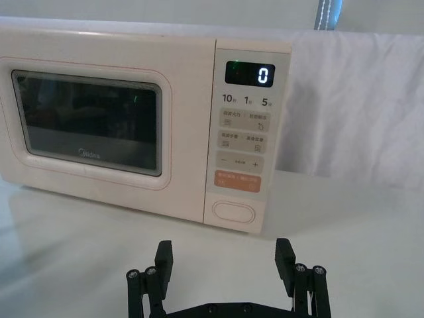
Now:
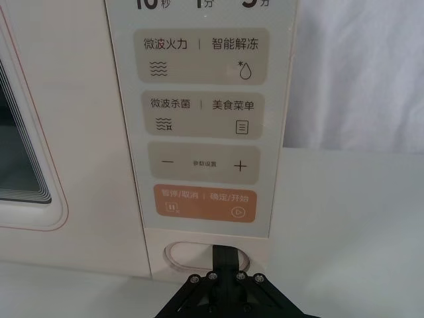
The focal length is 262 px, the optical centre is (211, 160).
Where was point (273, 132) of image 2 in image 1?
[270, 151]
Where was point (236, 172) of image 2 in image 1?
[253, 167]
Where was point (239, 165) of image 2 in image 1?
[254, 164]
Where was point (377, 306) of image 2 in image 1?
[320, 252]
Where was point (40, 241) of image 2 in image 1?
[148, 196]
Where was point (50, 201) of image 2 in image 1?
[159, 175]
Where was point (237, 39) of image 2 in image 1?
[259, 115]
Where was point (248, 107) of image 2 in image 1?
[261, 140]
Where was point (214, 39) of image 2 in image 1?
[250, 114]
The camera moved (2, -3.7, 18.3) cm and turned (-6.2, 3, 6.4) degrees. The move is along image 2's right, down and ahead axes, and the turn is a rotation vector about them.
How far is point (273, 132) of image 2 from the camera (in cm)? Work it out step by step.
In image 1: (270, 151)
Lens distortion: small
Corrected for the turn = (270, 151) rotated by (6.2, -3, -6.4) degrees = (253, 117)
Disparity in x = 253 - 273 = -20 px
Pixels from centre = 253 - 211 = 42 px
Depth = (focal length * move right - pixels from centre * move ahead) / disparity = (262 * 2 - 42 * 18.3) / (-20) = (524 - 768.6) / (-20) = -244.6 / (-20) = 12.2 cm
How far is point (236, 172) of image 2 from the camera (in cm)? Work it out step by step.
In image 1: (253, 167)
Lens distortion: small
Corrected for the turn = (253, 167) rotated by (6.2, -3, -6.4) degrees = (238, 135)
Disparity in y = 135 - 172 = -37 px
Pixels from centre = 135 - 160 = -25 px
Depth = (focal length * move down - pixels from centre * move ahead) / disparity = (262 * (-3.7) - (-25) * 18.3) / (-37) = (-969.4 - (-457.5)) / (-37) = -511.9 / (-37) = 13.8 cm
